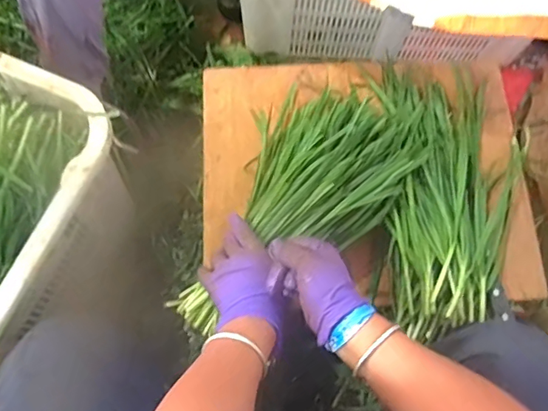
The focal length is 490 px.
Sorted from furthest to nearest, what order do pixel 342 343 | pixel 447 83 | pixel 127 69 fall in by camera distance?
pixel 127 69, pixel 447 83, pixel 342 343

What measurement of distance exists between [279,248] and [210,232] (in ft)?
0.603

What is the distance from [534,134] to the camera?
3.312ft

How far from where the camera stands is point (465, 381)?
399 mm

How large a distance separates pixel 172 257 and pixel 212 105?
1.025 feet

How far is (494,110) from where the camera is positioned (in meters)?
0.724

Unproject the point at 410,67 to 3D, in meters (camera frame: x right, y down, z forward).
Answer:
(0.212, -0.214, 0.760)

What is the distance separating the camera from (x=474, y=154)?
68.9 cm

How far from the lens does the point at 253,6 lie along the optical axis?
0.941 metres

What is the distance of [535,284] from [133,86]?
83.2cm

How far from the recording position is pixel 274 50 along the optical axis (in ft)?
3.493

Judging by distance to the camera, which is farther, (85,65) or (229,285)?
(85,65)

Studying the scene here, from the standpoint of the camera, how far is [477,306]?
603 millimetres

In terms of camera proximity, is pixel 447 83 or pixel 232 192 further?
pixel 447 83

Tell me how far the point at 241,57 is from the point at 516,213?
0.646 metres

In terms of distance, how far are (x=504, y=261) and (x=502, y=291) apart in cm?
4.4

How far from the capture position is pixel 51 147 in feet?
2.035

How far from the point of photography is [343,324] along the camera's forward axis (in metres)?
0.450

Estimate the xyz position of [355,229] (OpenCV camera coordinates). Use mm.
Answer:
(103, 31, 621)

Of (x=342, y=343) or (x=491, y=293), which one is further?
(x=491, y=293)

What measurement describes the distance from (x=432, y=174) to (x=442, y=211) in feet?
0.174

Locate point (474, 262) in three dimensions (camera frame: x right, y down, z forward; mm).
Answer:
(253, 72, 618)

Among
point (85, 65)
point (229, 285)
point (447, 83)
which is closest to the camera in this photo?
point (229, 285)
